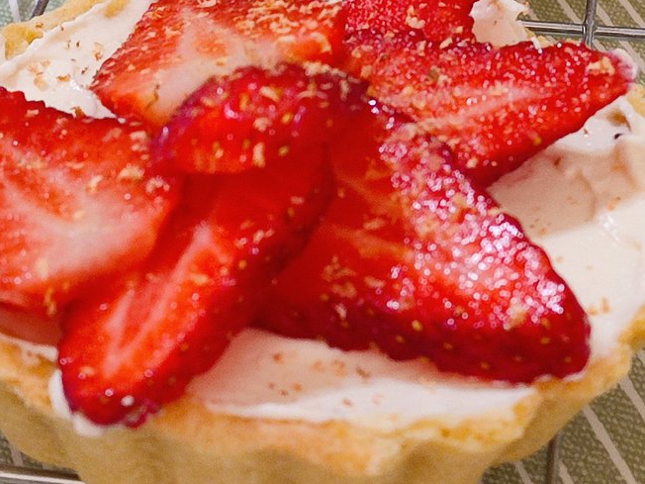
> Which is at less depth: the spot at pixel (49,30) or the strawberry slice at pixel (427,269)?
the strawberry slice at pixel (427,269)
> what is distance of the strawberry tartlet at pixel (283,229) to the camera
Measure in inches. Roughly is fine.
9 inches
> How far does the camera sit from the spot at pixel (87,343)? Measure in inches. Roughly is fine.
9 inches
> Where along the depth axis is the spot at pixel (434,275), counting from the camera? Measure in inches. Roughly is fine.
9 inches
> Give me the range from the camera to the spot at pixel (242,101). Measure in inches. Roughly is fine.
9 inches
